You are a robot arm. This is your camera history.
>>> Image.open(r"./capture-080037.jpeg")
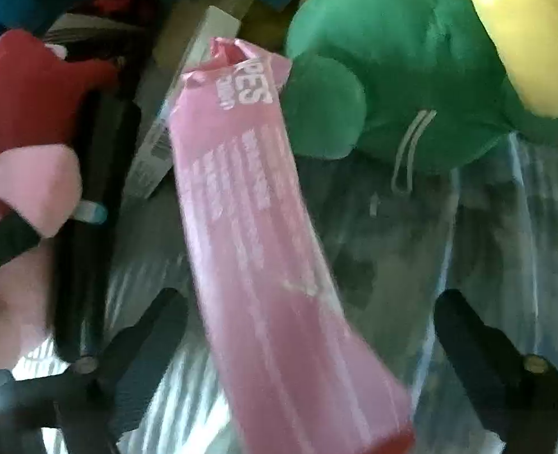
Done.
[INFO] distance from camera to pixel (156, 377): 9.0 centimeters
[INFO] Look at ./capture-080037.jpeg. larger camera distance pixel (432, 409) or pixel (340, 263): pixel (340, 263)
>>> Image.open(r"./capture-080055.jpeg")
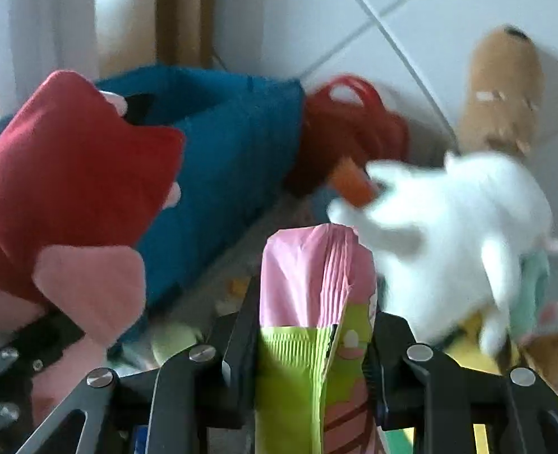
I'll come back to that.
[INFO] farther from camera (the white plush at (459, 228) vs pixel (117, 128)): the white plush at (459, 228)
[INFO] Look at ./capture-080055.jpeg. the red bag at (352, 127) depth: 67.6 centimeters
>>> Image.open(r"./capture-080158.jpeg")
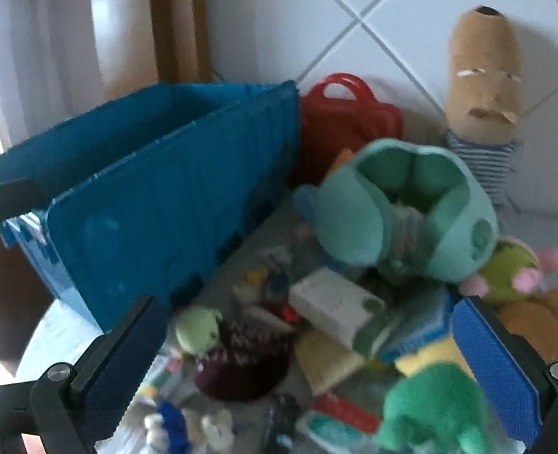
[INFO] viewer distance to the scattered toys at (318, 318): 45.2 centimeters
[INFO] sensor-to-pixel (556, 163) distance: 65.2 centimeters
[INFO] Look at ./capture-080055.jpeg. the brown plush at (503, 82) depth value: 47.5 centimeters
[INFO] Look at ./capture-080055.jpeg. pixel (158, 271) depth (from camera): 43.0 centimeters
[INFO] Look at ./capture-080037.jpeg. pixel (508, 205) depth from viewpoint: 14.6 centimeters
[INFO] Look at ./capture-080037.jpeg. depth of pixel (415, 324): 13.8 centimeters
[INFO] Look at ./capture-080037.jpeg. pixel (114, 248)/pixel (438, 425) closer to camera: pixel (438, 425)
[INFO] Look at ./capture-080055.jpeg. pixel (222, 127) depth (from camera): 46.2 centimeters
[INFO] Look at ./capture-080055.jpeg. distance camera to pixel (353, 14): 66.2 centimeters
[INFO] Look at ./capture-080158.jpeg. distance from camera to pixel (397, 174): 53.8 centimeters
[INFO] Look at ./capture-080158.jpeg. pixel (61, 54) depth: 125.4 centimeters
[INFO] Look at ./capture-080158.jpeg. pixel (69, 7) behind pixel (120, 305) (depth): 68.9 centimeters
